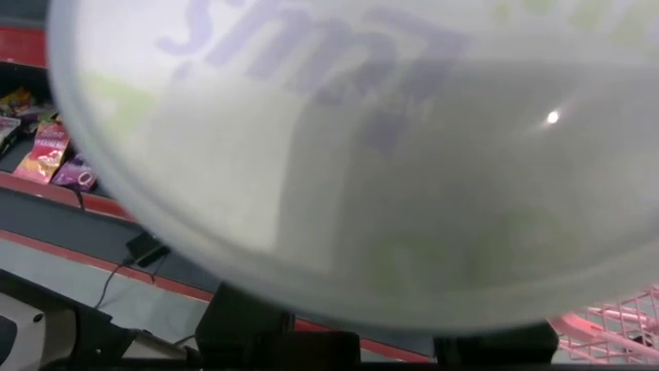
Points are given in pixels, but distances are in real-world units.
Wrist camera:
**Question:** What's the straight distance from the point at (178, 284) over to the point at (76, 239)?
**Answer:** around 41.5 cm

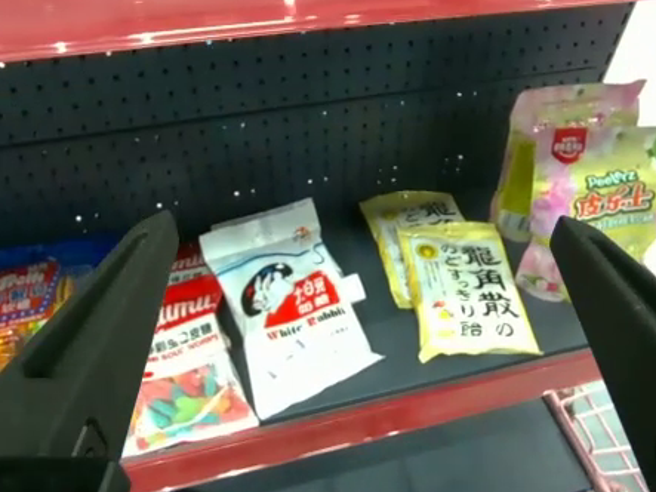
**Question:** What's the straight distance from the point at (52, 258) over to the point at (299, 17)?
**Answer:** around 51.3 cm

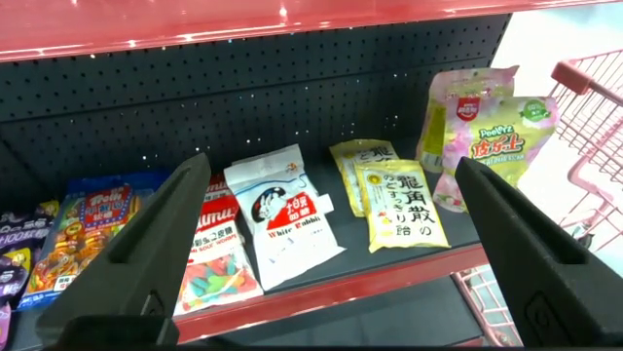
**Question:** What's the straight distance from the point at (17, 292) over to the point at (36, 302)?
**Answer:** around 5.6 cm

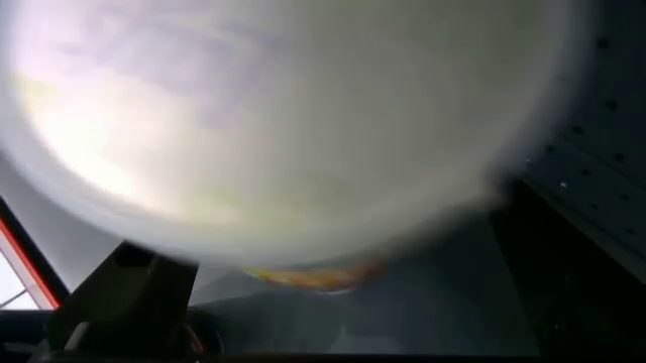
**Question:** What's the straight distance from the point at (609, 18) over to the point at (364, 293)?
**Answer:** around 19.3 cm

